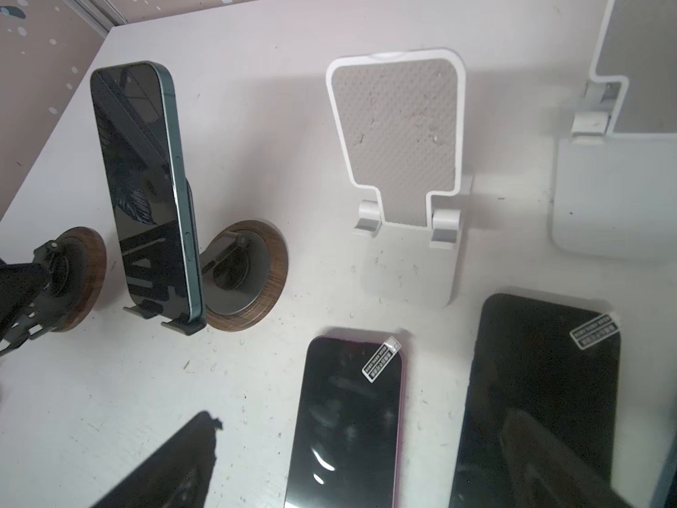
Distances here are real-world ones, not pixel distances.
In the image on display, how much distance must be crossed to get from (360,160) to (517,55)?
0.184m

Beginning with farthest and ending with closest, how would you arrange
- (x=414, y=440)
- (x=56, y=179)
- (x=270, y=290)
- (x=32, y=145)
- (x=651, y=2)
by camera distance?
(x=32, y=145) > (x=56, y=179) > (x=270, y=290) > (x=414, y=440) > (x=651, y=2)

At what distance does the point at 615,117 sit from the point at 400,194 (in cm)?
11.9

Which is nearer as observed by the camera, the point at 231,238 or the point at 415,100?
the point at 415,100

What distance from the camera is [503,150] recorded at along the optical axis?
22.1 cm

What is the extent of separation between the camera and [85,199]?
42.1 cm

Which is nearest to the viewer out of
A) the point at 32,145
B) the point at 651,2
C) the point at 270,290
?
the point at 651,2

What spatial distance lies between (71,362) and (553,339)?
429mm

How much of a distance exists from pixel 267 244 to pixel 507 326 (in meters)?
0.193

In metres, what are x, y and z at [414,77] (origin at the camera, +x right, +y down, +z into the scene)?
(0.034, -0.072, 0.130)

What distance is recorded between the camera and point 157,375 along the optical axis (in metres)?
0.283

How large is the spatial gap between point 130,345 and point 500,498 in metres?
0.323

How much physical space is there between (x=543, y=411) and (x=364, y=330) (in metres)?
0.116

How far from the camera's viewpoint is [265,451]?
8.84 inches

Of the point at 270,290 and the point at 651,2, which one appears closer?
the point at 651,2

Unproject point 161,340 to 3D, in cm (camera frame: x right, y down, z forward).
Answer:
(-16.0, 7.4, 29.4)

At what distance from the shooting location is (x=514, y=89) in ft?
0.760

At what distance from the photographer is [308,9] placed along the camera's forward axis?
0.368 metres

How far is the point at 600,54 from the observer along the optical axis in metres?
0.137

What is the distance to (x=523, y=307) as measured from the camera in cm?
17.7

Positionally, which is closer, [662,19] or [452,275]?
[662,19]

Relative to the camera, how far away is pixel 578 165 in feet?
0.628

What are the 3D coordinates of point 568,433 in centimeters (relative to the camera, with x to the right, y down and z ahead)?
(12.2, 8.9, 15.2)
